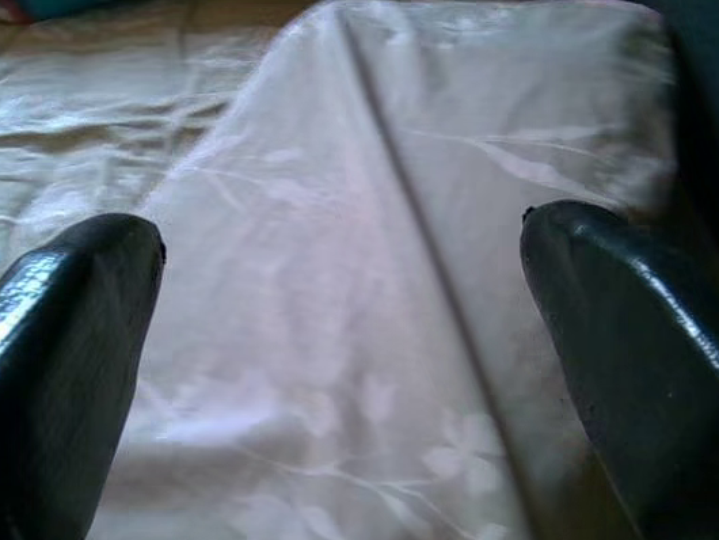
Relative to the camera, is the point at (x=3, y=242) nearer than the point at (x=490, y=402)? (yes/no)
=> No.
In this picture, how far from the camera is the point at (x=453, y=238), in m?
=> Roughly 0.309 m.
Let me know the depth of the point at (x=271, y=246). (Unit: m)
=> Roughly 0.339 m.
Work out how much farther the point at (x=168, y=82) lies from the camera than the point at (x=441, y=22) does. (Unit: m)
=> Roughly 0.198 m.
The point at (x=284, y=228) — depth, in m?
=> Roughly 0.346 m.
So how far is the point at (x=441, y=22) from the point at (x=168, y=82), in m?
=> Roughly 0.364 m.
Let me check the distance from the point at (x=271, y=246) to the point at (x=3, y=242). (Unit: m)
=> Roughly 0.352 m.
